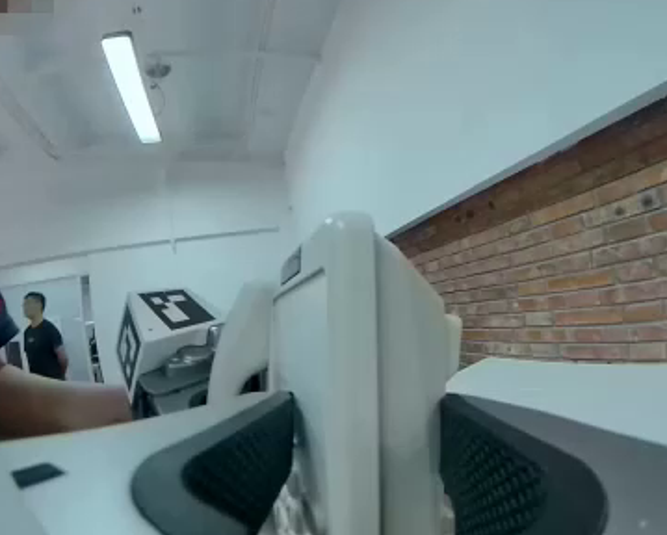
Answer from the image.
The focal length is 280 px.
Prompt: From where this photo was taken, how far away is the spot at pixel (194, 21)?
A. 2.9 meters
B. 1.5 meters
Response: B

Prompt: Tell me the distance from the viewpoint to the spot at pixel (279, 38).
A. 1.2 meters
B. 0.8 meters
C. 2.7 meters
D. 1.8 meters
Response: D

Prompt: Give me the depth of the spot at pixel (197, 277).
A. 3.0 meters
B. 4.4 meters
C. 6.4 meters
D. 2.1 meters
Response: A

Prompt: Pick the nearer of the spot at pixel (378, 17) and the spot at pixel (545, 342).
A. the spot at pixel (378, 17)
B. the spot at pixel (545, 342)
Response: B

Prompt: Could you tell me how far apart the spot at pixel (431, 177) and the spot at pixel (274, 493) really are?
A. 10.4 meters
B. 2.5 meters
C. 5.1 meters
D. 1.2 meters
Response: D

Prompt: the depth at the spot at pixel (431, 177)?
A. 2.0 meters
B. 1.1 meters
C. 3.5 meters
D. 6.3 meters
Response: B

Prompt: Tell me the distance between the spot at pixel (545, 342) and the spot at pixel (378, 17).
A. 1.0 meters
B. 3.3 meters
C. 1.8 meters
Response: C

